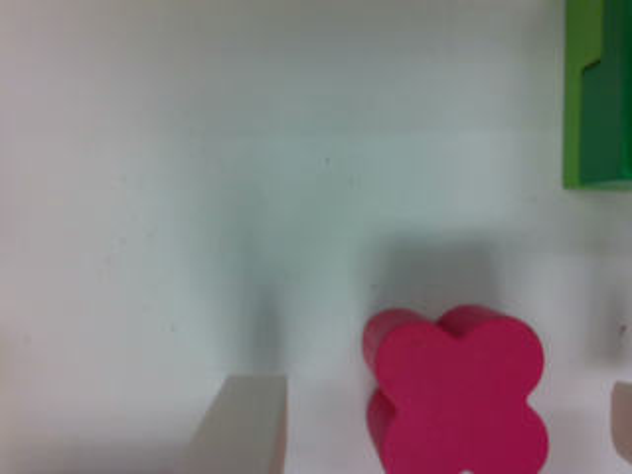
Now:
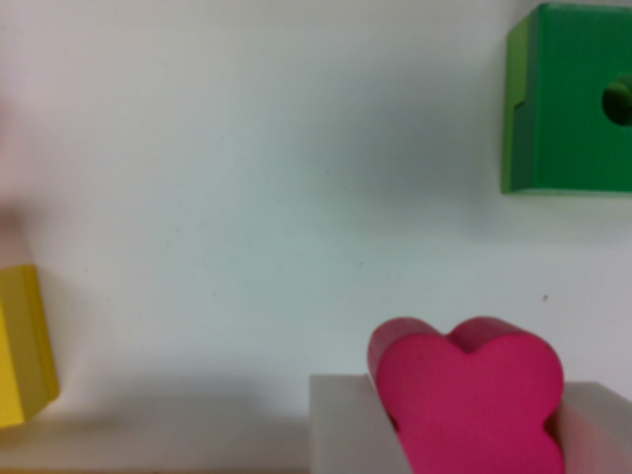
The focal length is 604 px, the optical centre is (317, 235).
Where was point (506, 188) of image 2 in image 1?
[573, 182]
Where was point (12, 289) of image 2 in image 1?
out of view
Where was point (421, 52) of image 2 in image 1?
[454, 1]
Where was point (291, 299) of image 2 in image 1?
[284, 334]
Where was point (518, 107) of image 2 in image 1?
[589, 69]
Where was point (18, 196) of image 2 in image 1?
out of view
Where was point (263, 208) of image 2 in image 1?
[246, 213]
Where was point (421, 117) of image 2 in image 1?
[455, 89]
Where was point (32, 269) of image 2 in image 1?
out of view
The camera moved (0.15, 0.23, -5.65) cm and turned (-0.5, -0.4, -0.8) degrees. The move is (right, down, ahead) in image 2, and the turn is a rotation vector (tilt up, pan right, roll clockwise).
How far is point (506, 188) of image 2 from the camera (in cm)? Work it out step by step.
In image 1: (573, 182)
Lens distortion: small
Without the rotation = (573, 182) rotated by (0.5, 0.4, 0.8) degrees = (579, 180)
Parallax in x = 579 - 506 = 73 px
Pixels from centre = 579 - 317 = 262 px
Depth = (focal length * move right - pixels from centre * move ahead) / parallax = (604 * 0.15 - 262 * (-5.65)) / 73 = (90.6 - (-1480.3)) / 73 = 1570.9 / 73 = 21.5 cm
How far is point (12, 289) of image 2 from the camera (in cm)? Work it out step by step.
In image 1: out of view, so can't triangulate
Depth by eye ≈ 20.3 cm
